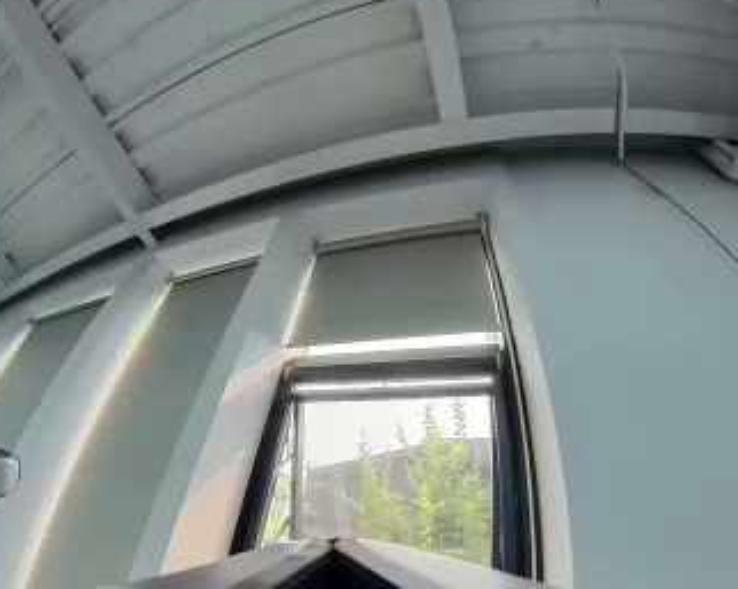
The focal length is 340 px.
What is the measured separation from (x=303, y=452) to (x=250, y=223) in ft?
3.524

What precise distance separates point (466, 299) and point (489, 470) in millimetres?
564

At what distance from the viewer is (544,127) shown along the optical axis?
131.3 centimetres

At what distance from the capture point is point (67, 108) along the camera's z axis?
4.560ft

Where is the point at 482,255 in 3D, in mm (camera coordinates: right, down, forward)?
(435, -157, 1347)

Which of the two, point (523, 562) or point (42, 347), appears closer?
point (523, 562)

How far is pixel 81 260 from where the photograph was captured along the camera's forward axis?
216.6cm

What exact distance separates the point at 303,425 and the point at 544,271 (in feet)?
3.023

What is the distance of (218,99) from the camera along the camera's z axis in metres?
1.539

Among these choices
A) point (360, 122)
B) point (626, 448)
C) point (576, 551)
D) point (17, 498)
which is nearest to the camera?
point (576, 551)

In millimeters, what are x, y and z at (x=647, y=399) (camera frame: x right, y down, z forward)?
(539, 174, 560)

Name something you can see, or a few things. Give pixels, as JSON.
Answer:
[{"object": "grey window screen", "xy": [404, 287]}]

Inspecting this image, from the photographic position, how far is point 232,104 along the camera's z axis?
1548 mm

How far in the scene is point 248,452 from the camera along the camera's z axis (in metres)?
0.880

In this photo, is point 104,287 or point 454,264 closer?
point 454,264

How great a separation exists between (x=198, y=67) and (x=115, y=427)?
1659mm

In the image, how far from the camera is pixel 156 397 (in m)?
1.189

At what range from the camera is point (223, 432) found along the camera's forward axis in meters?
0.784
